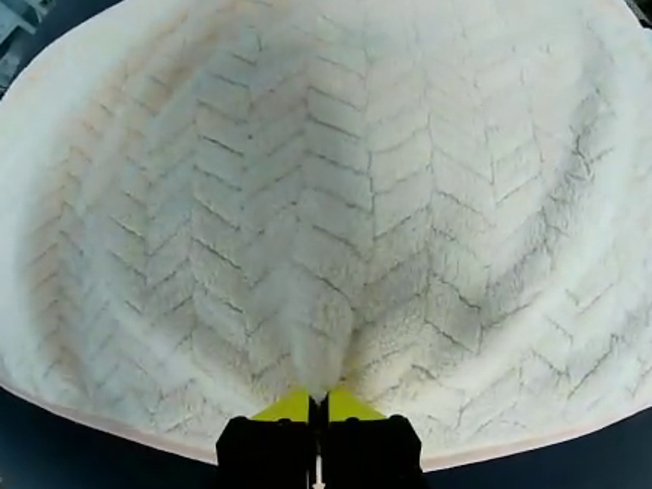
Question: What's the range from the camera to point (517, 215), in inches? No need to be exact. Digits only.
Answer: 5

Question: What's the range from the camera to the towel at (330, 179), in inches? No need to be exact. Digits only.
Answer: 5

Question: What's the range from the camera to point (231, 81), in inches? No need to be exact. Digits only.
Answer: 6

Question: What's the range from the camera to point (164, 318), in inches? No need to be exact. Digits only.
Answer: 5

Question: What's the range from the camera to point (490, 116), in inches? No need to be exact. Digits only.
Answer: 5

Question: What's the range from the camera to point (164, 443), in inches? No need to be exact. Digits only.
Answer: 5

